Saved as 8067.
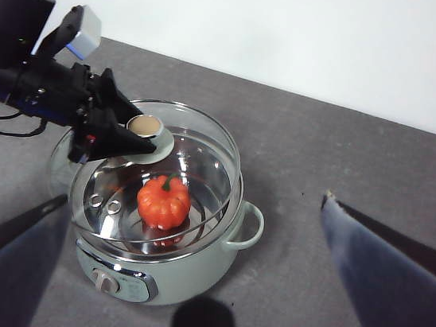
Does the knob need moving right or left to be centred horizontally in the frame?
right
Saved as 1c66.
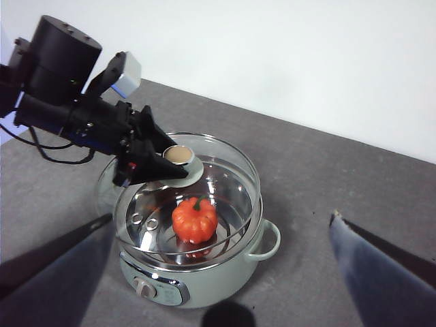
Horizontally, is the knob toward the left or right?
left
